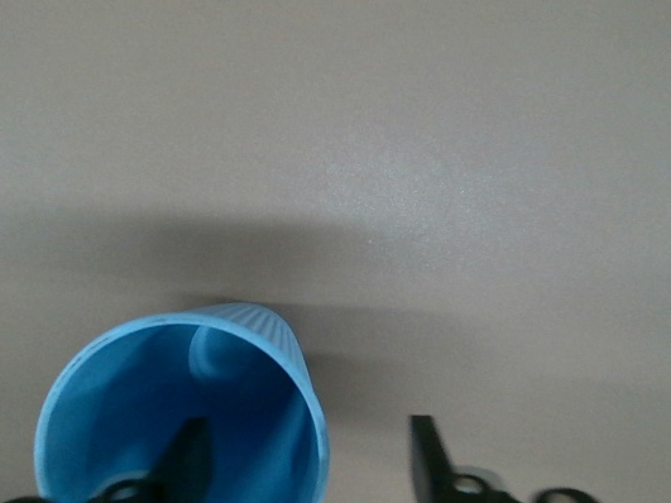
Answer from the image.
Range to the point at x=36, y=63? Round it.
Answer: 23 cm
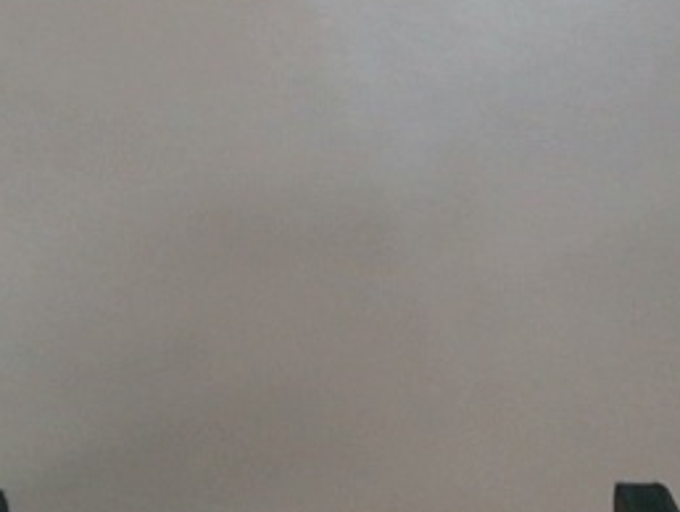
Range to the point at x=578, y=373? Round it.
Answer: 57 cm
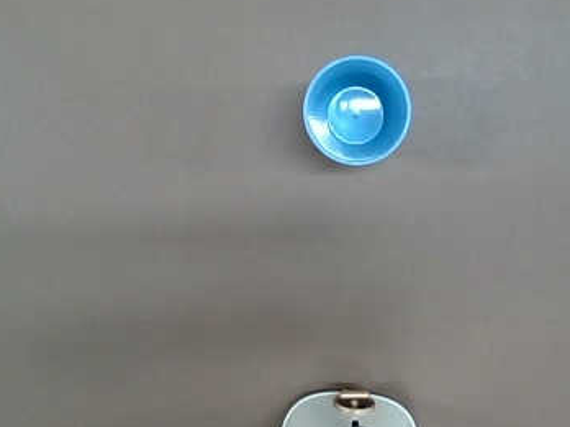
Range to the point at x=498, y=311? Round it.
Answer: 60 cm
